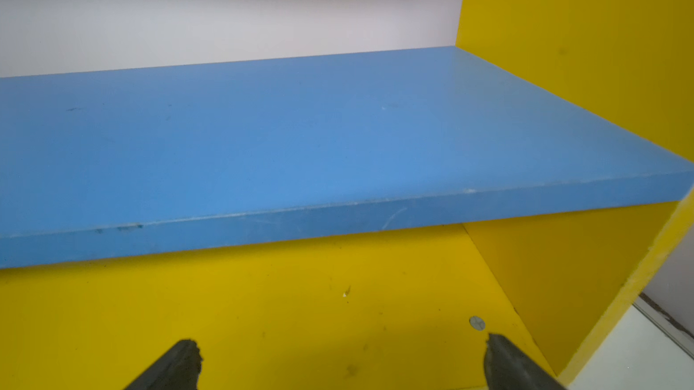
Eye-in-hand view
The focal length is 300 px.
Query: How far from the tips of my gripper is the blue board near (118, 163)? Report lengths in millimetres.
Result: Around 109 millimetres
